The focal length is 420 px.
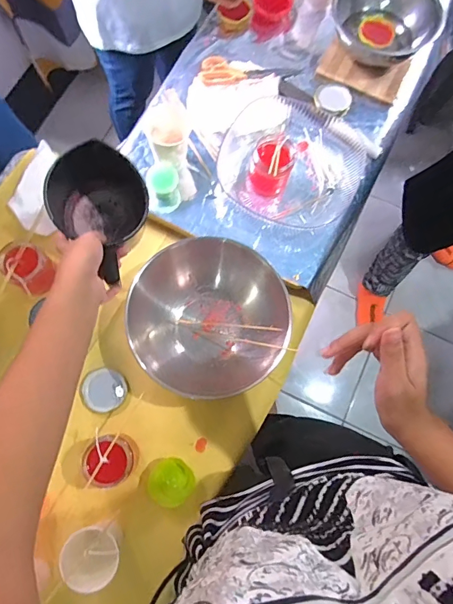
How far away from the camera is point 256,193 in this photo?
2.369ft

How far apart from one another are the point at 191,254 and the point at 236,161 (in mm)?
236

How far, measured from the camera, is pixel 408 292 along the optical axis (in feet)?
5.05

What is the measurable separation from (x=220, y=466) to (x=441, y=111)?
1741 mm

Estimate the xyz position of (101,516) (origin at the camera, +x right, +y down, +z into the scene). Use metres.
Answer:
(-0.188, 0.321, 0.623)

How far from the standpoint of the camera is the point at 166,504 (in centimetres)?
61.5

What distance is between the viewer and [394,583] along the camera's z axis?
0.21 metres

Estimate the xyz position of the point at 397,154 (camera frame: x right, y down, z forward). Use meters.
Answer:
(0.696, -0.599, 1.693)

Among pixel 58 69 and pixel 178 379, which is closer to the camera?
pixel 178 379

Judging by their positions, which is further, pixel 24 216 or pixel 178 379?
pixel 24 216

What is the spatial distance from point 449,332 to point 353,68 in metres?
1.06

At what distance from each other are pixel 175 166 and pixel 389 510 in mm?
601

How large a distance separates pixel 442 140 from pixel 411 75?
92.3cm

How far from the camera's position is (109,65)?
3.425 ft

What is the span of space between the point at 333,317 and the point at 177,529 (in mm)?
927

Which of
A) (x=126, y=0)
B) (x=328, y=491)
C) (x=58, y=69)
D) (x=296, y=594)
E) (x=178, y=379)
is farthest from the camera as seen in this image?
(x=58, y=69)

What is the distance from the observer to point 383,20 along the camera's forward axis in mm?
771

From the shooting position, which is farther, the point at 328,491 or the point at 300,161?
the point at 300,161

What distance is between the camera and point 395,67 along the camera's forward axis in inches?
29.73

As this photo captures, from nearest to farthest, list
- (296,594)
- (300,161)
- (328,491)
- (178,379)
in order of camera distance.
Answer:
(296,594) → (328,491) → (178,379) → (300,161)

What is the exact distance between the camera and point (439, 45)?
0.89m

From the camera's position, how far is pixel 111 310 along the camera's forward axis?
2.300 feet

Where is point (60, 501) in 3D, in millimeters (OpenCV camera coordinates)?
(-248, 300, 623)
